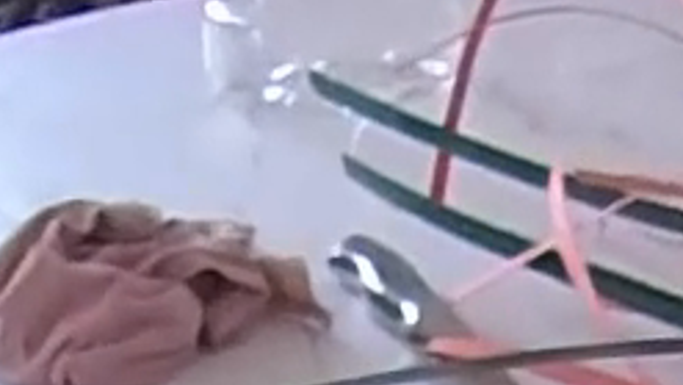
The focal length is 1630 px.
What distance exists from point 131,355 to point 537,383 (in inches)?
6.52

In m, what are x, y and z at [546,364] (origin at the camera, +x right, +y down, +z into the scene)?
(0.082, 0.070, 0.671)

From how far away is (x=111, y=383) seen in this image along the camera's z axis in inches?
26.31

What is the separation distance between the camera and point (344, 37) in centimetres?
110.6

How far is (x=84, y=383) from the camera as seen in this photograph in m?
0.67

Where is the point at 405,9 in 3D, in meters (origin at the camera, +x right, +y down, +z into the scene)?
(0.041, -0.121, 1.105)

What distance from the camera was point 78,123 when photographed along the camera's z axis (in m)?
1.04

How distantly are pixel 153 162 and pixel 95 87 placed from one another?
151mm

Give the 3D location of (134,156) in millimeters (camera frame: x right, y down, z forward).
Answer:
(-126, -22, 987)

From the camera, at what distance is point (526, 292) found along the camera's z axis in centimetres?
72.4

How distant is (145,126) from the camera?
1038 millimetres

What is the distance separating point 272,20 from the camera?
3.602 ft

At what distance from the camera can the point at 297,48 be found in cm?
110.1

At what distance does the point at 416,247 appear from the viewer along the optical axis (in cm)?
87.7

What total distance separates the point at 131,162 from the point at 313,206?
135mm
